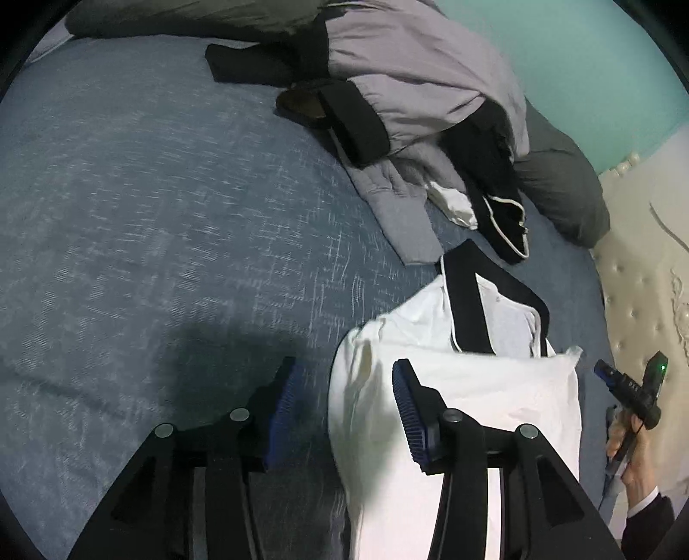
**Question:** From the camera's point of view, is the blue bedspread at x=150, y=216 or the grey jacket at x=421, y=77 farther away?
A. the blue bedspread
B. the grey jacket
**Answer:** B

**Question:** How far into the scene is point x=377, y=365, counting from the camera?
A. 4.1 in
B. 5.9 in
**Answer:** B

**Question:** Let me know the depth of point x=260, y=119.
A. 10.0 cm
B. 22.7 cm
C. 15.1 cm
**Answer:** B

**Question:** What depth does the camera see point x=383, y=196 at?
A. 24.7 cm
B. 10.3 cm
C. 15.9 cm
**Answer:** A

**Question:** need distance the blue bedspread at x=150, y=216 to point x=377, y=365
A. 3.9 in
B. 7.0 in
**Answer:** B

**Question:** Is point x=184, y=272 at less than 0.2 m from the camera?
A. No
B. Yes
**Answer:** B

